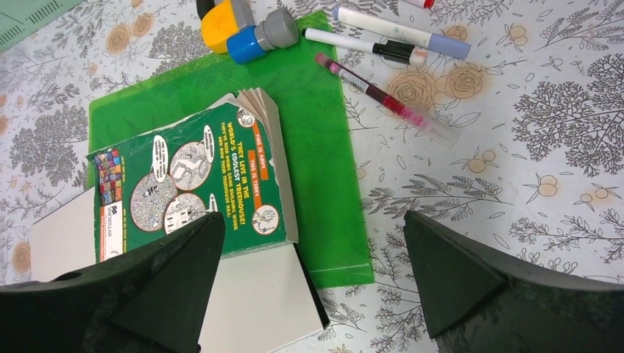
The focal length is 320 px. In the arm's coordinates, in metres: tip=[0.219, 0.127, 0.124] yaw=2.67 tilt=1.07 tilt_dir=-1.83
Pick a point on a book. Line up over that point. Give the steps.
Book: pixel (204, 165)
Spot straight below the gripper: (367, 224)
Offset right in the picture ≈ -0.133 m
Offset up in the picture ≈ 0.051 m
Picture right, in the arm's axes = (cos(yaw), sin(yaw)) = (cos(2.67), sin(2.67)) = (-0.891, 0.454)
Picture up, in the arm's axes = (-sin(yaw), cos(yaw)) = (-0.454, -0.891)
Move = offset right × picture right + offset up × picture up = -0.133 × (-0.891, 0.454) + 0.051 × (-0.454, -0.891) = (0.095, -0.106) m
Target = tip + move = (0.219, 0.127) + (0.095, -0.106) = (0.314, 0.021) m
Length of the move = √(0.095² + (-0.106)²) = 0.142 m
Already lined up (within 0.02 m)? 0.142 ≥ 0.02, so no
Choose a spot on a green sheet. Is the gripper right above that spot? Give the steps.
Green sheet: pixel (176, 93)
Spot straight below the gripper: (367, 224)
Offset right in the picture ≈ -0.207 m
Offset up in the picture ≈ 0.144 m
Picture right, in the arm's axes = (cos(yaw), sin(yaw)) = (cos(2.67), sin(2.67)) = (-0.891, 0.454)
Picture up, in the arm's axes = (-sin(yaw), cos(yaw)) = (-0.454, -0.891)
Move = offset right × picture right + offset up × picture up = -0.207 × (-0.891, 0.454) + 0.144 × (-0.454, -0.891) = (0.119, -0.222) m
Target = tip + move = (0.219, 0.127) + (0.119, -0.222) = (0.338, -0.095) m
Length of the move = √(0.119² + (-0.222)²) = 0.252 m
Lined up (within 0.02 m)? 0.252 ≥ 0.02, so no
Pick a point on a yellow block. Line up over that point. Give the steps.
Yellow block: pixel (219, 27)
Spot straight below the gripper: (367, 224)
Offset right in the picture ≈ -0.136 m
Offset up in the picture ≈ 0.193 m
Picture right, in the arm's axes = (cos(yaw), sin(yaw)) = (cos(2.67), sin(2.67)) = (-0.891, 0.454)
Picture up, in the arm's axes = (-sin(yaw), cos(yaw)) = (-0.454, -0.891)
Move = offset right × picture right + offset up × picture up = -0.136 × (-0.891, 0.454) + 0.193 × (-0.454, -0.891) = (0.034, -0.234) m
Target = tip + move = (0.219, 0.127) + (0.034, -0.234) = (0.253, -0.107) m
Length of the move = √(0.034² + (-0.234)²) = 0.236 m
Already lined up (within 0.02 m)? 0.236 ≥ 0.02, so no
